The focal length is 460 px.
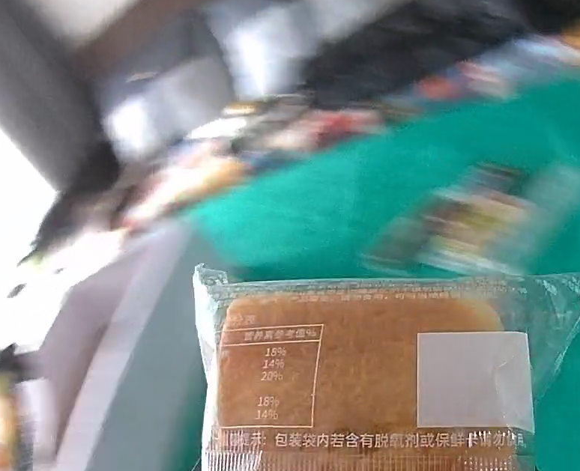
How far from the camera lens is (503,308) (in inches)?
3.56

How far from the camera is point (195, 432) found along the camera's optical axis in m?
0.417

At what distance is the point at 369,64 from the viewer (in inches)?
39.16

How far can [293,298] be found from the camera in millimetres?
104

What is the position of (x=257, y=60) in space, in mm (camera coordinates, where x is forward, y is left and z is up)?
(1333, 110, 532)

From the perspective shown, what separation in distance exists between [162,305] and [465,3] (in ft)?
2.814

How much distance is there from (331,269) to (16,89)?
179.1cm

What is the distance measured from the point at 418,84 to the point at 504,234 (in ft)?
2.043

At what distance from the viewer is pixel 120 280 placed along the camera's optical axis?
2.010ft

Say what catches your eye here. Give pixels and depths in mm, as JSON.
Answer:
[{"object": "wrapped bread", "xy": [362, 435], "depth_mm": 81}]

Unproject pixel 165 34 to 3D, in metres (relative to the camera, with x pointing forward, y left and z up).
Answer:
(1.457, 0.437, 0.704)

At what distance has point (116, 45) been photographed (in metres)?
1.631

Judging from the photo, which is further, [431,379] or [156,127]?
[156,127]

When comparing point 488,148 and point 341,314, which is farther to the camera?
point 488,148

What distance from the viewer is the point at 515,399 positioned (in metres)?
0.077

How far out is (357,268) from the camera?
0.453m

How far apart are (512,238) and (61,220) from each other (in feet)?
5.404
